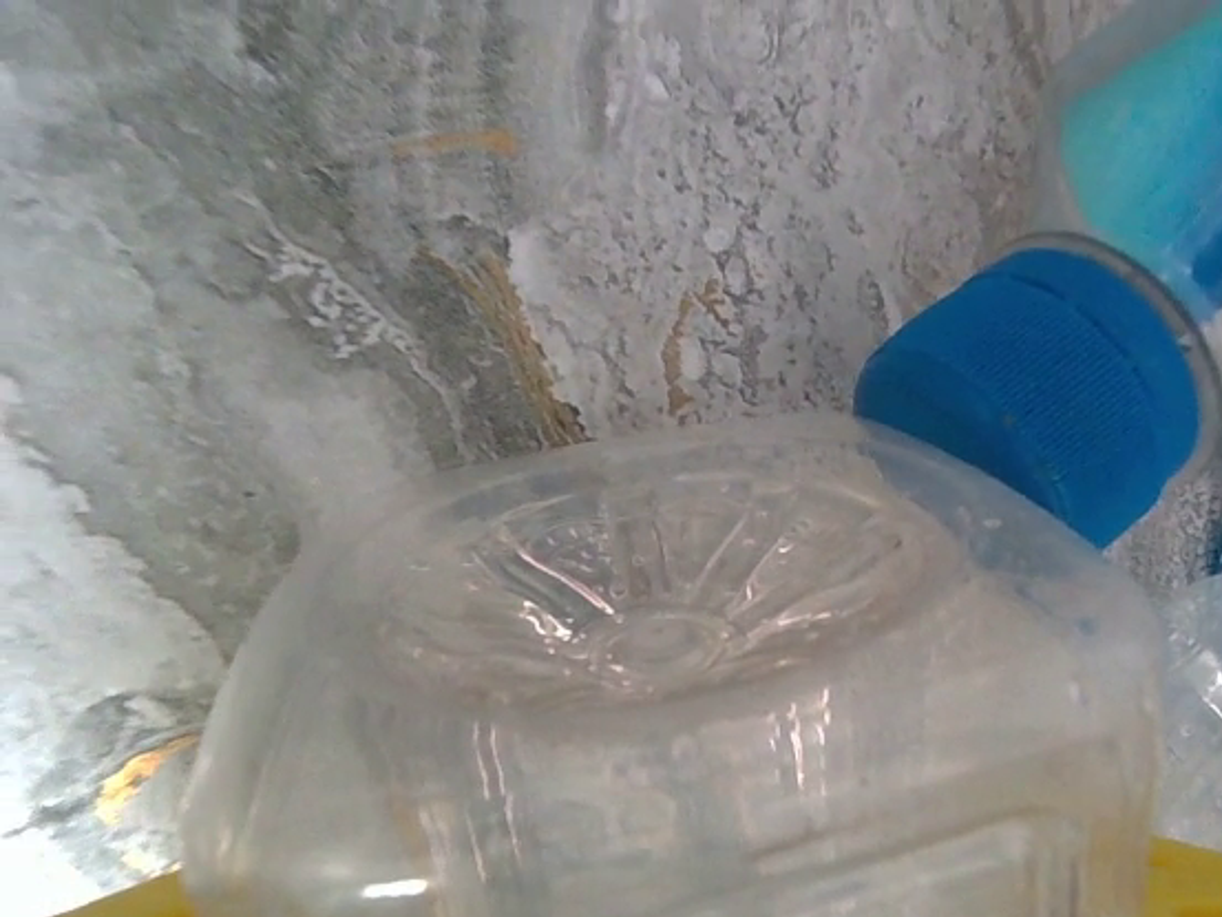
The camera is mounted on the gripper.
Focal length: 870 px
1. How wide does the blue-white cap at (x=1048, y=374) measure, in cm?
Just about 3.1 centimetres.
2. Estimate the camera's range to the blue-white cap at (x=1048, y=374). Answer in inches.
It's 3.3 inches away.
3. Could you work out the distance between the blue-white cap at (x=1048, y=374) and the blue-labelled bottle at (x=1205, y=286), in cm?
Close to 2.7 centimetres.
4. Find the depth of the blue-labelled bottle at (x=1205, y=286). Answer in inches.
Maybe 3.7 inches.
